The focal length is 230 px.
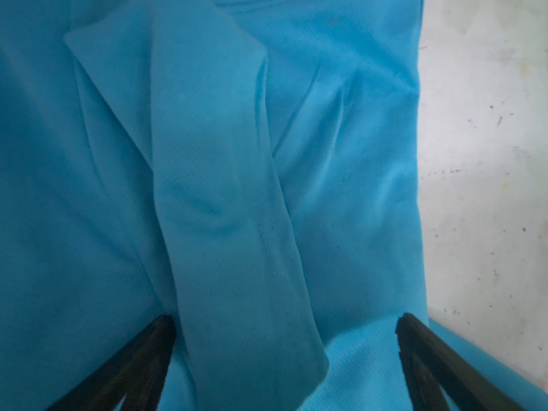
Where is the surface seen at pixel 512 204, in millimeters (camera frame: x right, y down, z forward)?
(203, -1, 185)

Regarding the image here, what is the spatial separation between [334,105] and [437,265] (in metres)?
0.130

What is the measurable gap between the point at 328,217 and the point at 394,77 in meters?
0.085

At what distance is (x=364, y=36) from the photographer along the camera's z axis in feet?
0.380

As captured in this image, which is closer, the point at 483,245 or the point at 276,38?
the point at 276,38

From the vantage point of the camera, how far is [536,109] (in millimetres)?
193

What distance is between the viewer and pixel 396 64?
126 millimetres

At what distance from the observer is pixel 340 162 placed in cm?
11.9

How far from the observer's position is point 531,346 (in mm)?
196

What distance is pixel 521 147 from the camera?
18.7 centimetres

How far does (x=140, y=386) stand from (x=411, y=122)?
6.89 inches

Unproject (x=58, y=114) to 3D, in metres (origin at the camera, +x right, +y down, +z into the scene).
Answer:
(-0.084, -0.033, 0.094)

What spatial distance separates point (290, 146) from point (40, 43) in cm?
10.5

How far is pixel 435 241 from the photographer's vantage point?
15.8 cm

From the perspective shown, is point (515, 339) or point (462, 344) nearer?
point (462, 344)

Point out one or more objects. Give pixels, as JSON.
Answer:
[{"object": "teal cloth", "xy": [215, 177]}]

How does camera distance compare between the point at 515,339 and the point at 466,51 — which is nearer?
the point at 466,51

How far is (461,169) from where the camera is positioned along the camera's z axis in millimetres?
165
